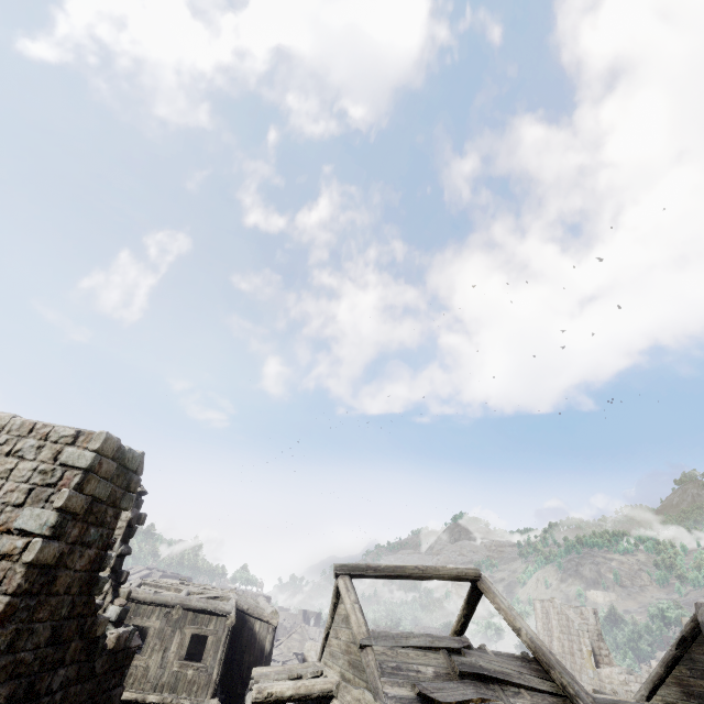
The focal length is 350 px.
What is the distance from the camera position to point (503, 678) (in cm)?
795

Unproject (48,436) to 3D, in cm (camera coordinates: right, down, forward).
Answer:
(-633, 176, 736)

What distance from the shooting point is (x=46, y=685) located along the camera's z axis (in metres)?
6.91

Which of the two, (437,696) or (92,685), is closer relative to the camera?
(437,696)

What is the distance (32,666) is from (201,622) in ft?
33.3

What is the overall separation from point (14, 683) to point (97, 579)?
6.13 ft

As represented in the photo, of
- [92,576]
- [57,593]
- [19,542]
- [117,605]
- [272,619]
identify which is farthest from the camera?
[272,619]

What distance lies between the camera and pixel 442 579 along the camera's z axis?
11.9 meters

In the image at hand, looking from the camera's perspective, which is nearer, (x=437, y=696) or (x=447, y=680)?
(x=437, y=696)

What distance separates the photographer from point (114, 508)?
8094 millimetres

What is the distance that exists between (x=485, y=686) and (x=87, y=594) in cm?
895

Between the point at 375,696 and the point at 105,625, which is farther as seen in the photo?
the point at 105,625

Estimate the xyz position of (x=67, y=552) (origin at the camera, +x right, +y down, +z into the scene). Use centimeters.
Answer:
(-558, 394, 690)

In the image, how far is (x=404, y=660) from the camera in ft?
26.6

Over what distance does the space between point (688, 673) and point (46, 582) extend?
70.4ft

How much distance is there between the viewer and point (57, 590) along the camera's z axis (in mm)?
6801

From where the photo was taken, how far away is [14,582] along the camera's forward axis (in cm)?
595

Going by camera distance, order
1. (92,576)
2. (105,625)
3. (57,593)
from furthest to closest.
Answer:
(105,625) → (92,576) → (57,593)

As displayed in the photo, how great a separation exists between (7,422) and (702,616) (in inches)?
882

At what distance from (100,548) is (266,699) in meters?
6.20

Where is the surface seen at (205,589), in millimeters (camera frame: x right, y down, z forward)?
(-8546, 13795, 20484)

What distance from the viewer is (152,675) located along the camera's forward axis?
13570 millimetres

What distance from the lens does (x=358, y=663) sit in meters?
8.74
